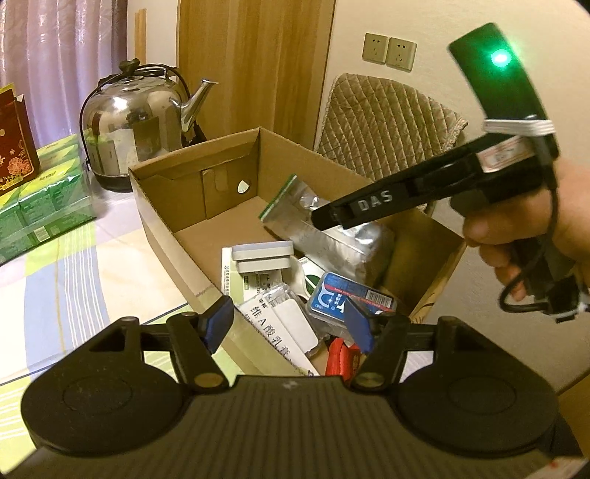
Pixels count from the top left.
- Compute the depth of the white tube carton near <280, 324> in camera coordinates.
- The camera is 21.8cm from the white tube carton near <280, 324>.
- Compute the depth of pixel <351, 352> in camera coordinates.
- The camera is 21.7cm from pixel <351, 352>.
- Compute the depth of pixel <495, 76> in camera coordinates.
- The camera is 8.7cm from pixel <495, 76>.
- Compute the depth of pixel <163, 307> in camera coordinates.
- The camera is 29.8cm from pixel <163, 307>.
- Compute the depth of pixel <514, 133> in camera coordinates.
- The camera is 8.9cm from pixel <514, 133>.
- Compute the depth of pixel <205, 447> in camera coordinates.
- The camera is 3.9cm from pixel <205, 447>.
